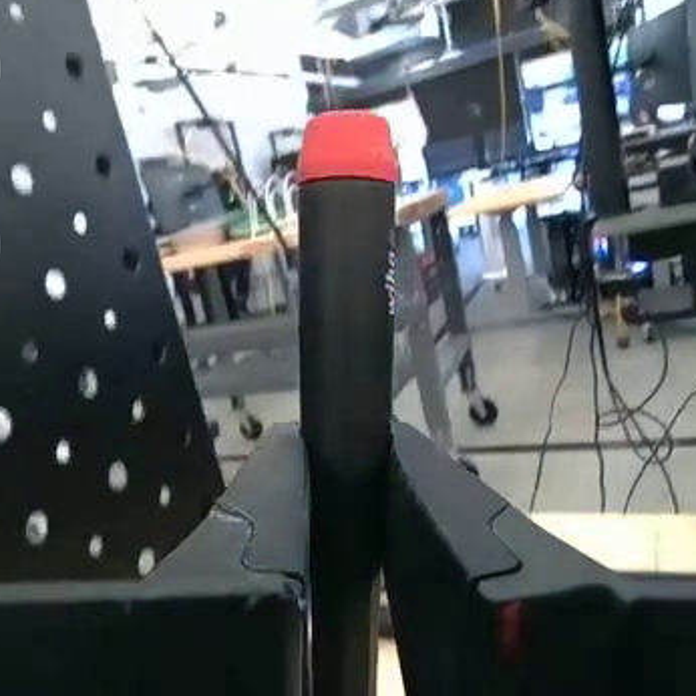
[request] How much is the width of the red cap in millimeters?
[reply] Roughly 12 millimeters.
